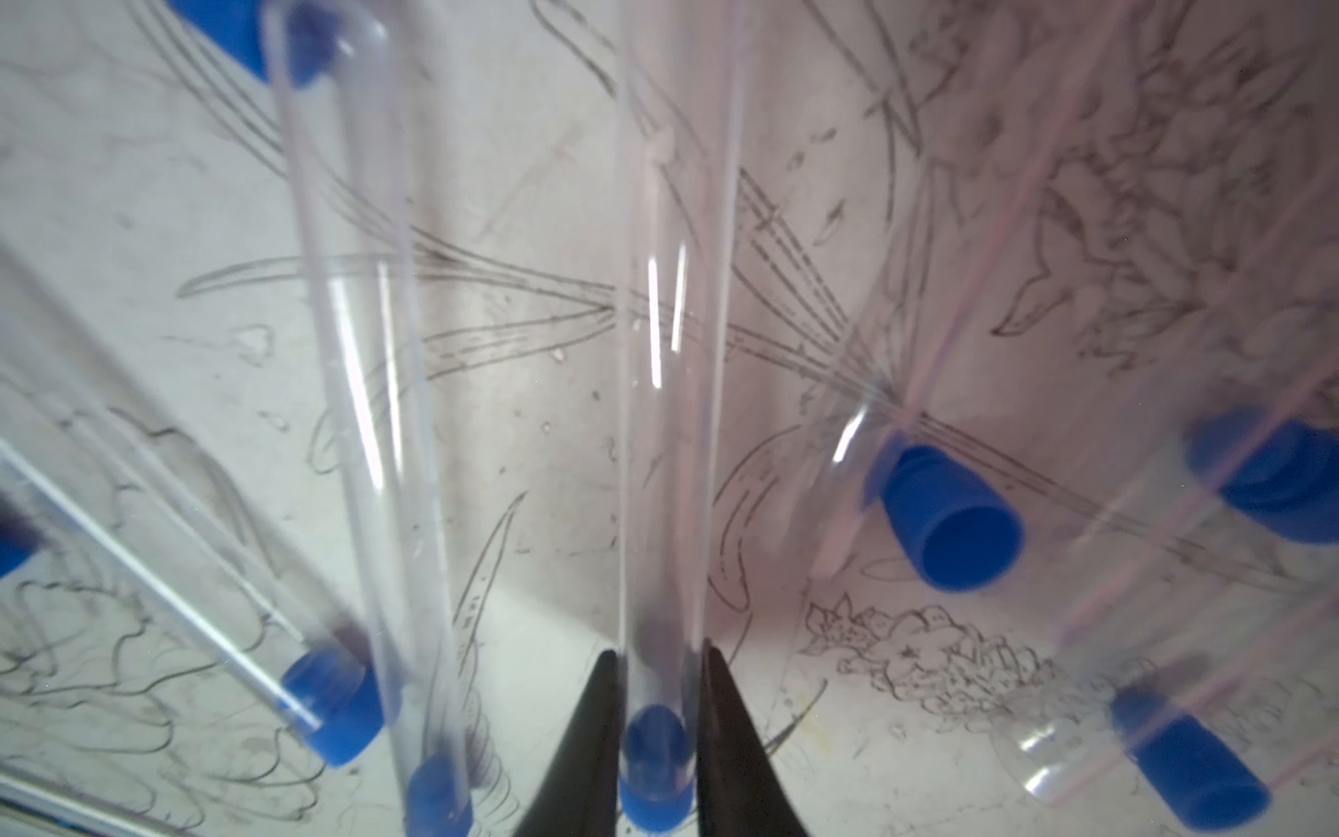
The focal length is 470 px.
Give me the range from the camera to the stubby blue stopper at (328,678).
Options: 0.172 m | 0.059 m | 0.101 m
0.101 m
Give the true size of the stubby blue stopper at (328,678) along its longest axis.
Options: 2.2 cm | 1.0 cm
2.2 cm
